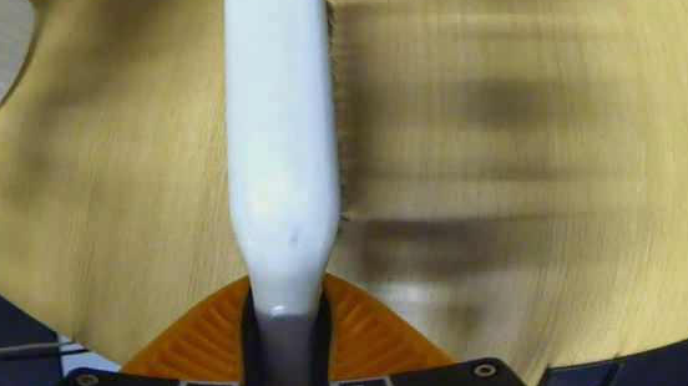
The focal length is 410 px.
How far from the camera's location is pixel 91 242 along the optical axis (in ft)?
0.835

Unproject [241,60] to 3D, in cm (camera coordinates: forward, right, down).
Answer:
(9.4, -2.6, -3.8)

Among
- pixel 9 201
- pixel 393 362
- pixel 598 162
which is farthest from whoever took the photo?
pixel 9 201

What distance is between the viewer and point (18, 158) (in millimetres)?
273

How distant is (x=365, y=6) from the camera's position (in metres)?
0.226

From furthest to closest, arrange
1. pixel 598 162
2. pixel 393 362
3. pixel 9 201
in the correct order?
pixel 9 201 > pixel 598 162 > pixel 393 362

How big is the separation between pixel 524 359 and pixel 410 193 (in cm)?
13.7

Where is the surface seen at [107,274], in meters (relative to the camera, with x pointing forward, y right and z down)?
(0.251, -0.164, 0.077)

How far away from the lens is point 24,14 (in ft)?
0.851

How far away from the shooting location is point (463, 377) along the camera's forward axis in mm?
84

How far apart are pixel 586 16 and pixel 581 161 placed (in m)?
0.104

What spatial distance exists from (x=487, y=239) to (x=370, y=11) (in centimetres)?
16.9

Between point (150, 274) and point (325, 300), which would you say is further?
point (150, 274)

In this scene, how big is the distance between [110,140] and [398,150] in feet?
0.668

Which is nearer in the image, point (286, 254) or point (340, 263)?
point (286, 254)

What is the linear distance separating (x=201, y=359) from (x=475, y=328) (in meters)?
0.161

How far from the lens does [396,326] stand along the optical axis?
11.5 centimetres

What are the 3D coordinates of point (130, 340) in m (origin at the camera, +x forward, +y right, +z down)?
(0.243, -0.143, 0.132)

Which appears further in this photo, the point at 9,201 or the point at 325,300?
the point at 9,201

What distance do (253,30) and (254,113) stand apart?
0.082 ft

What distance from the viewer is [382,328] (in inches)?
4.51

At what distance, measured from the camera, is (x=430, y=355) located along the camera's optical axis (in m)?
0.101

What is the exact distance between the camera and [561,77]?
0.667ft
